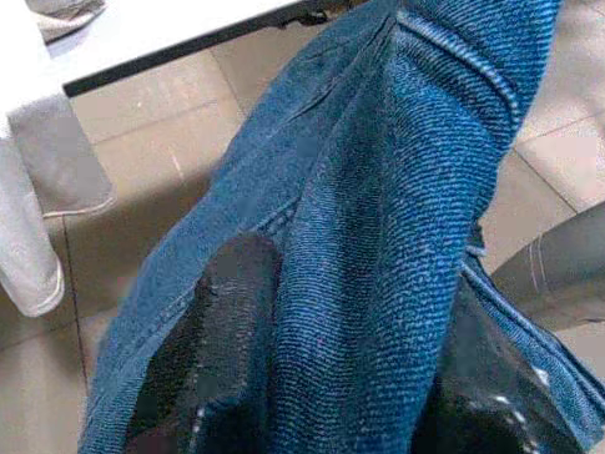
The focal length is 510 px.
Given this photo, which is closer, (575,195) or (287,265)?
(287,265)

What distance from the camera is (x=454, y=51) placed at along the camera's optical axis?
0.211ft

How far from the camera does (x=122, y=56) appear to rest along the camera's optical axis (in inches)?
18.01

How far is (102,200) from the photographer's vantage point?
52.9 centimetres

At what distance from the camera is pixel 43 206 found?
50.5 centimetres

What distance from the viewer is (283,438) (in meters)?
0.066

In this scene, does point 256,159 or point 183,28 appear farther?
point 183,28

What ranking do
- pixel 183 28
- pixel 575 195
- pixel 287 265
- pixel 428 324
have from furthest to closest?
pixel 575 195 → pixel 183 28 → pixel 287 265 → pixel 428 324

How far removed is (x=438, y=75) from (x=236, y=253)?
0.138ft

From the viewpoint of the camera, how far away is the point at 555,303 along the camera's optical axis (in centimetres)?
46.9

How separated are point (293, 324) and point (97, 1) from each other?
1.751 ft

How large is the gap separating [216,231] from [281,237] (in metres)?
0.042

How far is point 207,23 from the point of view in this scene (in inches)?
18.31

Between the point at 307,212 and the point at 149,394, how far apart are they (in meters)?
0.042

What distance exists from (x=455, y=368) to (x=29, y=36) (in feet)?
1.596

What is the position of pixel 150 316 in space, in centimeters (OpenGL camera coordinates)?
(-4.1, -2.4, -13.5)

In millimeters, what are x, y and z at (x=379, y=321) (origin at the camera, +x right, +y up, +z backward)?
(9, -12, -62)

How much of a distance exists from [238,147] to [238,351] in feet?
0.432

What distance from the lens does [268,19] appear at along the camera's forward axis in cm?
47.3

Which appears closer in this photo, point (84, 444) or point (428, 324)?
point (428, 324)

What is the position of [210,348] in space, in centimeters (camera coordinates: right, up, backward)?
(-1.2, -1.5, -6.3)

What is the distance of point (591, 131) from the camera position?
1.201m

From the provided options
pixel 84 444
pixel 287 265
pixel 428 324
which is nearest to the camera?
pixel 428 324
